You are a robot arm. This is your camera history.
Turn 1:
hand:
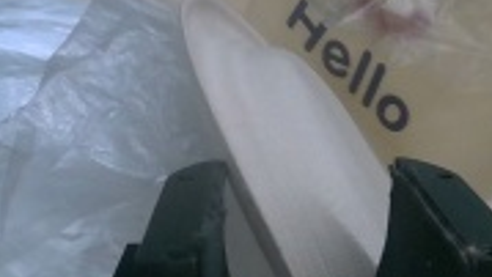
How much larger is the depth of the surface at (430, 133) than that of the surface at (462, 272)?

about 14.8 centimetres

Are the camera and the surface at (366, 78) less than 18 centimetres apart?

no

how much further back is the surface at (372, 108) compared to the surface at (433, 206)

about 15.1 centimetres

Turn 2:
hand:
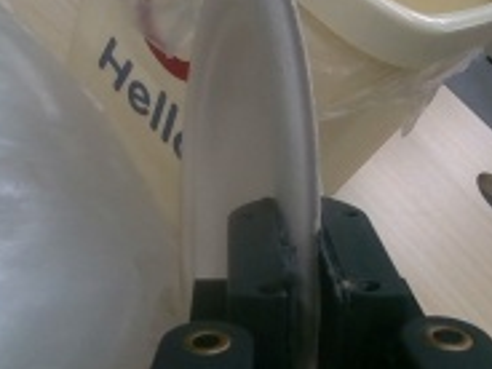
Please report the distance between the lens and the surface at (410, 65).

about 19.4 centimetres

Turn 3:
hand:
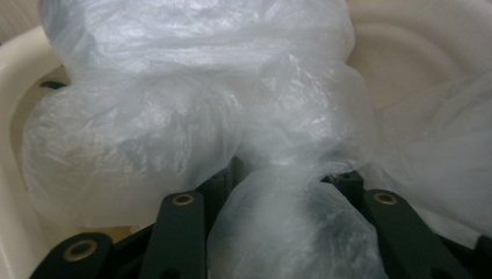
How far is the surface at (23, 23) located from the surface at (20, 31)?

about 0.9 centimetres

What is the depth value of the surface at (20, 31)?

about 25.5 centimetres

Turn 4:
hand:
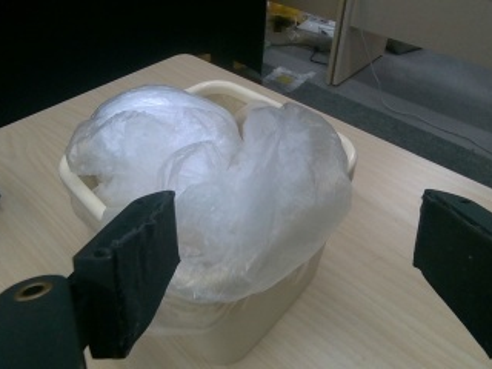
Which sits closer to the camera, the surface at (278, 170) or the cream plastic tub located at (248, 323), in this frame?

the surface at (278, 170)

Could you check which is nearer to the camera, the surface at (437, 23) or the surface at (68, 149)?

the surface at (68, 149)

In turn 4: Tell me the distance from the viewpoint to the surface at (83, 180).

about 21.6 centimetres

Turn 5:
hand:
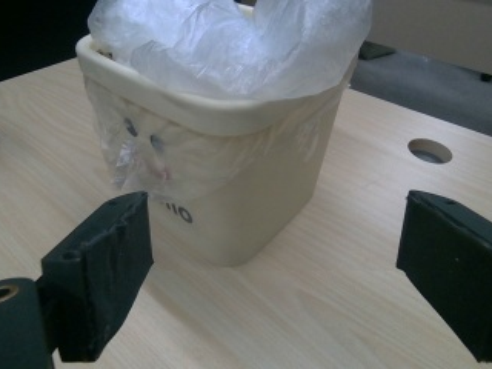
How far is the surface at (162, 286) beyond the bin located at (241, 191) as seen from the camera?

about 4.2 centimetres

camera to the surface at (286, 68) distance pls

about 15.5 centimetres

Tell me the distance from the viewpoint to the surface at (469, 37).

about 127.1 centimetres

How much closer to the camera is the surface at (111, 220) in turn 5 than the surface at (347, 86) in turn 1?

16.6 centimetres

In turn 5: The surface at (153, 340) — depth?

about 22.8 centimetres

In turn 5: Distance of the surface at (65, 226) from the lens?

about 29.7 centimetres

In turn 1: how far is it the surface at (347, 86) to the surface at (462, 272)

about 17.5 centimetres

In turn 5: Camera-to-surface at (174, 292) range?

about 25.4 centimetres

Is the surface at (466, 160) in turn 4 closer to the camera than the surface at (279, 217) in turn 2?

no

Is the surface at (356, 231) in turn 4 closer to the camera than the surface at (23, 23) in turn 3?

no

